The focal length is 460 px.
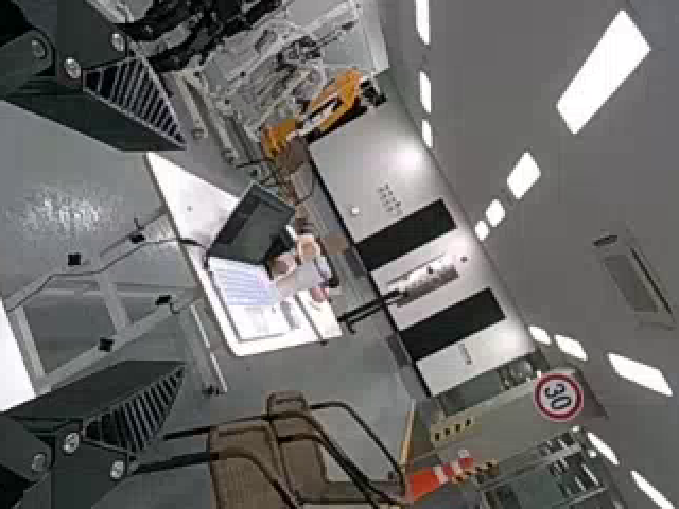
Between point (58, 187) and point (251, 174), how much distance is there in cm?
312.2

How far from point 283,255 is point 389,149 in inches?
345.56

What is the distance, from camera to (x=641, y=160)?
9.648ft

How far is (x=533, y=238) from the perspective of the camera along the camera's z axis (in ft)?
20.294

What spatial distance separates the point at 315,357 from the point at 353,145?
6.756m

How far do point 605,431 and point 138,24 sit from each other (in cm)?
852.8

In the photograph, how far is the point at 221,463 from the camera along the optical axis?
4.280 feet

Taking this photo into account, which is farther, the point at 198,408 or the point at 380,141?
the point at 380,141

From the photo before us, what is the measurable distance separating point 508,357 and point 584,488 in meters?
2.883

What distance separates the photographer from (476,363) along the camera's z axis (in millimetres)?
9831

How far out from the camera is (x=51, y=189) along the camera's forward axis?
1.986 m

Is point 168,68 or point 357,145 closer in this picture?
point 168,68

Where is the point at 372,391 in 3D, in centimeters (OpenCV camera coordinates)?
(40.8, 170.8, 574.7)

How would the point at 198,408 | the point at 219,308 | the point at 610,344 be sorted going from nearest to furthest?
the point at 219,308
the point at 198,408
the point at 610,344

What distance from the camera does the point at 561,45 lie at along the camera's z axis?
3.206 metres

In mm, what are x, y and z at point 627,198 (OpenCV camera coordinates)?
(2124, -416, 3359)

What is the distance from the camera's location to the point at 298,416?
1657 mm

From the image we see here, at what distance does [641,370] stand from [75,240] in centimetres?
509.4

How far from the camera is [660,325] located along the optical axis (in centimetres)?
369.0

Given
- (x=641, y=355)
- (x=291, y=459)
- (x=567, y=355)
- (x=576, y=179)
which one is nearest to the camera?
(x=291, y=459)

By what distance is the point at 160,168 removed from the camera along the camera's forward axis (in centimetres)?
124.4

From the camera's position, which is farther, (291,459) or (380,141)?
(380,141)

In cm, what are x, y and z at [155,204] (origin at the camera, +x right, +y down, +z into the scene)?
(-111.4, -30.3, 280.0)
